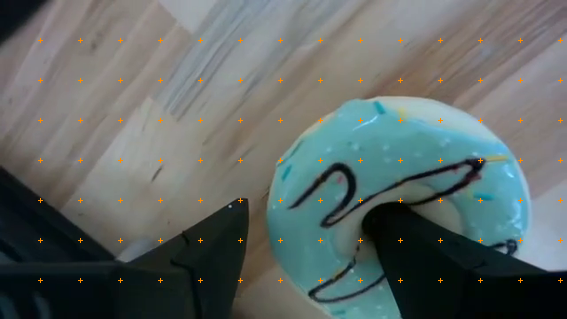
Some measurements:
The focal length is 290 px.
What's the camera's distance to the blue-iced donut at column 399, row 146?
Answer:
78 mm
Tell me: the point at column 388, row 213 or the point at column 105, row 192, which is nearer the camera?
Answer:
the point at column 388, row 213
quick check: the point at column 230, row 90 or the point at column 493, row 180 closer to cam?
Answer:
the point at column 493, row 180
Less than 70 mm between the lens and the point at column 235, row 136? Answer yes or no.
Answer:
no
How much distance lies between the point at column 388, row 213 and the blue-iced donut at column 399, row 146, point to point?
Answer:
23 mm
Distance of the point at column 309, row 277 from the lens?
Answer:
98 mm
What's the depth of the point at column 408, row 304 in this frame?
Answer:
79 mm
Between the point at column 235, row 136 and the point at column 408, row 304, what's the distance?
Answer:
80 mm
